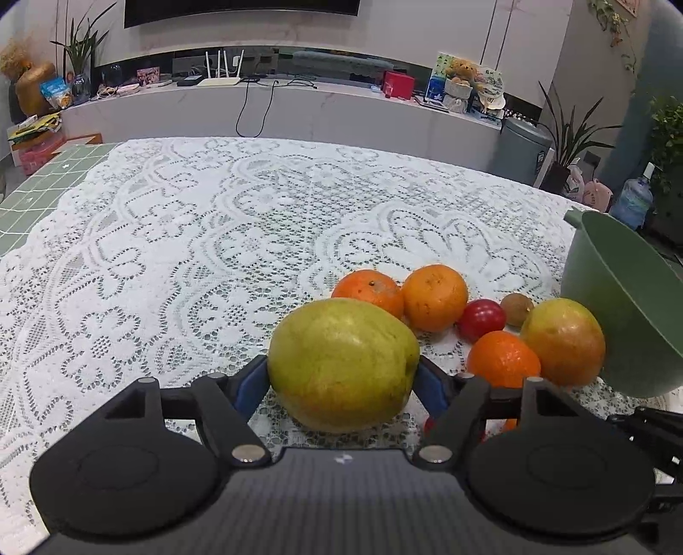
Edge to edge, the large yellow-green apple @ (342,361) spans 0.063 m.
